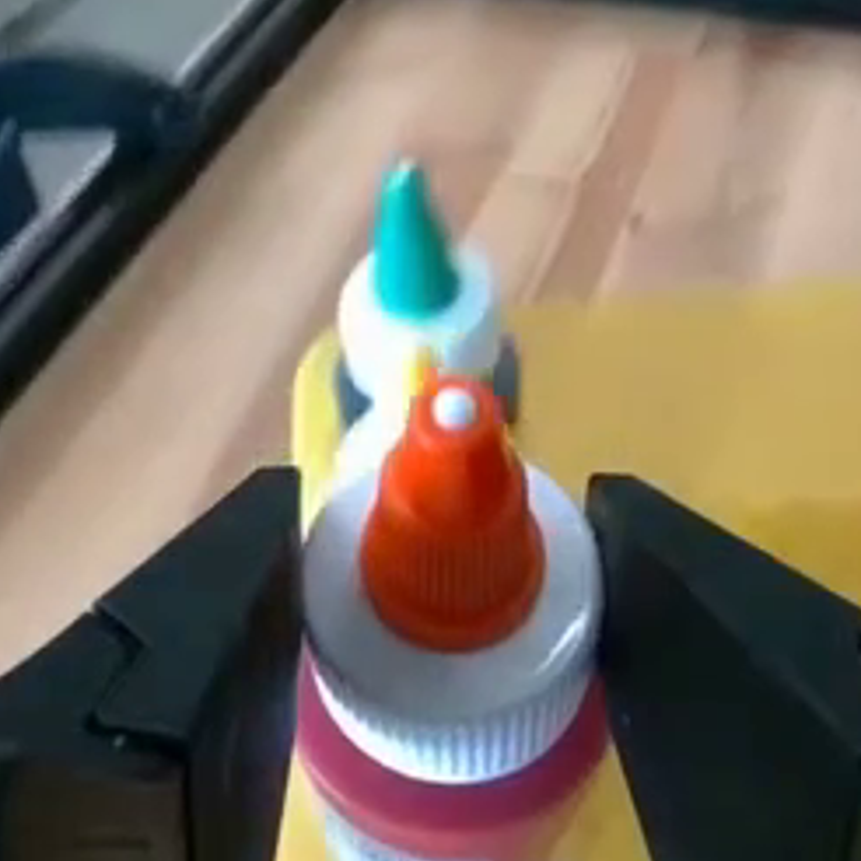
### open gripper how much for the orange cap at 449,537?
1.2 cm.

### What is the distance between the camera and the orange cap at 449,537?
8.5 cm.

